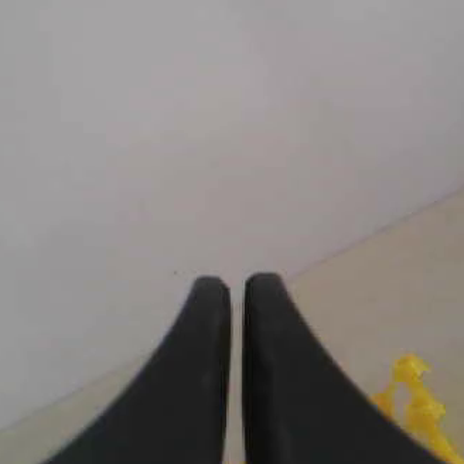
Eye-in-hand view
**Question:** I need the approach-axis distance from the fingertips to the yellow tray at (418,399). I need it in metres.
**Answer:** About 0.21 m

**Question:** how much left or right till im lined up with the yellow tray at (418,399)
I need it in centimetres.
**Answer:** Right: 10 cm

